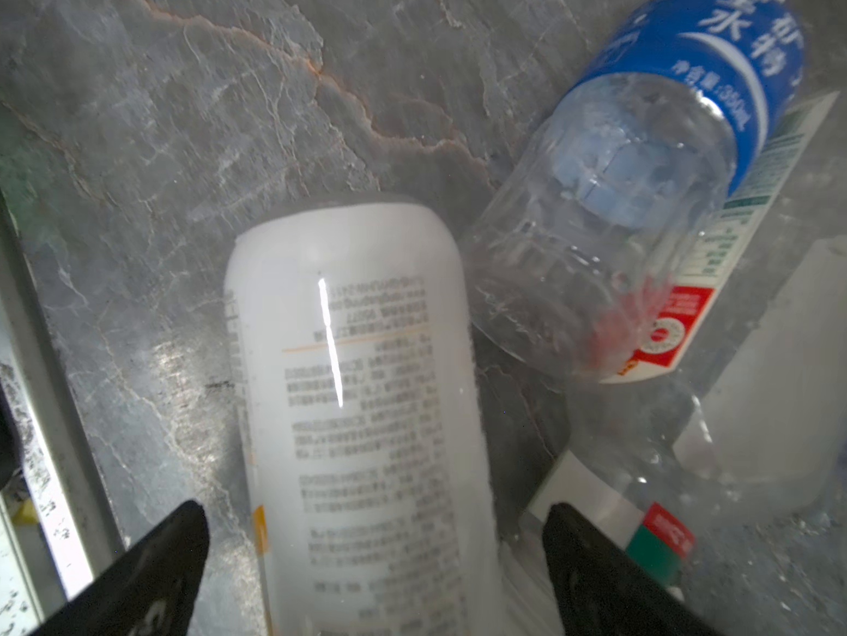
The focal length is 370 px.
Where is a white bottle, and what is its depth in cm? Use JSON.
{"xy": [360, 378], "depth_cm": 7.5}
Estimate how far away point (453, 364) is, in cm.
8.4
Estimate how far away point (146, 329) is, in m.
0.132
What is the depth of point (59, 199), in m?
0.131
